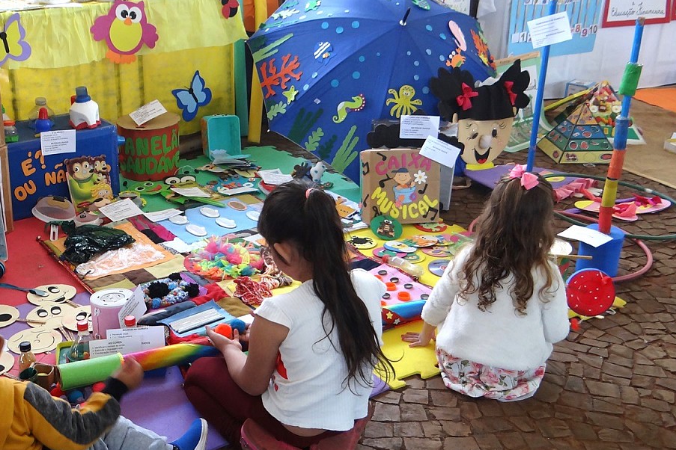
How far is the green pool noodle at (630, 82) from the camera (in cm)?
318.9
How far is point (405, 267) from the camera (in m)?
3.516
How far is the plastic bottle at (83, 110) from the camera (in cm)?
405.1
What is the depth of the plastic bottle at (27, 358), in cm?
269.7
